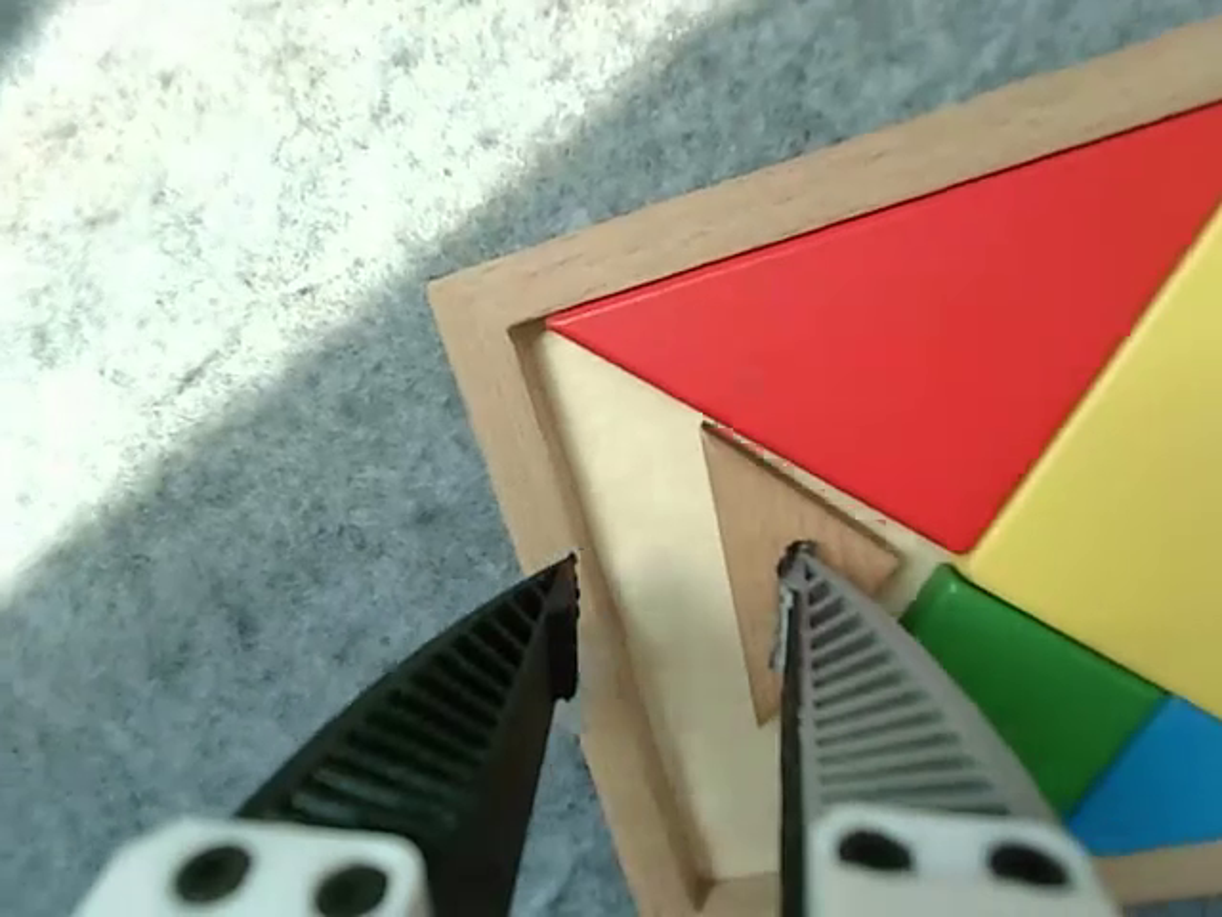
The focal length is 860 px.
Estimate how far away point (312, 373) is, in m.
0.126
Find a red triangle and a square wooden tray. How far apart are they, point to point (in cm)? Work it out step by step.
Red triangle: at (917, 363), depth ≈ 11.0 cm
Square wooden tray: at (482, 344), depth ≈ 12.0 cm
Difference in the image plane ≈ 5.7 cm
Depth difference = 12.0 - 11.0 = 1.0 cm
Total distance = √(difference in the image plane² + depth difference²) = √(5.7² + 1.0²) = 5.8 cm
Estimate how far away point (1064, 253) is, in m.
0.104
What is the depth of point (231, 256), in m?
0.123
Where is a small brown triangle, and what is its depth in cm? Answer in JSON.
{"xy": [774, 535], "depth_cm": 12.4}
